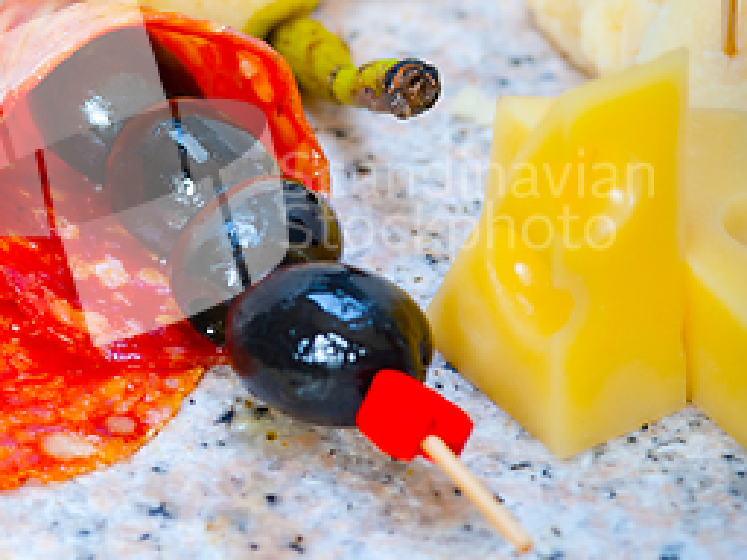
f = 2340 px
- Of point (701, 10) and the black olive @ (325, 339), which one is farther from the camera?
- Out of the black olive @ (325, 339) and point (701, 10), the one further from the camera is point (701, 10).
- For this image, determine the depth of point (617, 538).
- Seen from the camera, point (617, 538) lies at a depth of 0.254 metres.
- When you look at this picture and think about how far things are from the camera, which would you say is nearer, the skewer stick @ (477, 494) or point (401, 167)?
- From the camera's viewpoint, the closer of the skewer stick @ (477, 494) and point (401, 167) is the skewer stick @ (477, 494).
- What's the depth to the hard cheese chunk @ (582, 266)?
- From where the picture was taken, the hard cheese chunk @ (582, 266) is about 0.260 metres away.
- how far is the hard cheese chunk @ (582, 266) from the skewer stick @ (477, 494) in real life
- The actual distance between the skewer stick @ (477, 494) and the hard cheese chunk @ (582, 266) is close to 0.030 metres.
